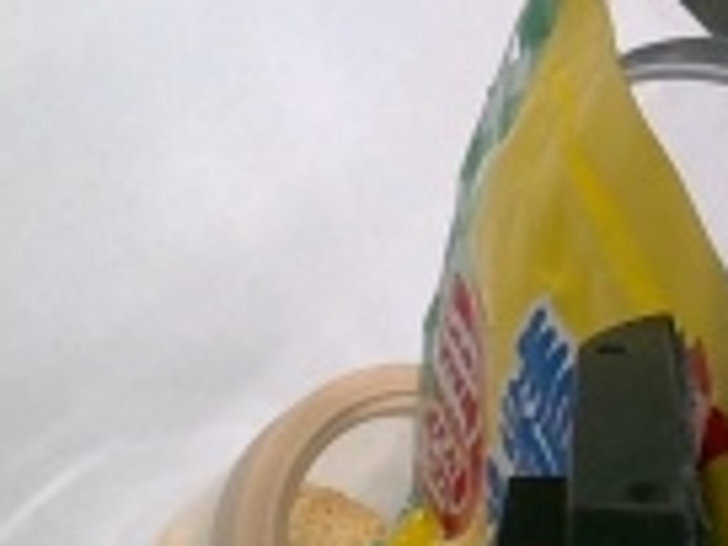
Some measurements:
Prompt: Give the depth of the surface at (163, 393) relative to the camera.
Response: Approximately 0.317 metres.

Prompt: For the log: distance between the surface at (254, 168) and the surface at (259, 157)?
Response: Approximately 0.004 metres.

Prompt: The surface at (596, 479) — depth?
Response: Somewhere near 0.080 metres.

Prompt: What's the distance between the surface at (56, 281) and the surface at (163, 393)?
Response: Straight line: 0.038 metres.

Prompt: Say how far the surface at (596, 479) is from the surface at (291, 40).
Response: It comes to 0.313 metres.

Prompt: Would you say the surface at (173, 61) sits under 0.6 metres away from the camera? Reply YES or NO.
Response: YES

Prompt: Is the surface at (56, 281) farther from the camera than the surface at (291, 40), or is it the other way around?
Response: Looks like the surface at (291, 40).

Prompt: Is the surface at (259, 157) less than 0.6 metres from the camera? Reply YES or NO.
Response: YES

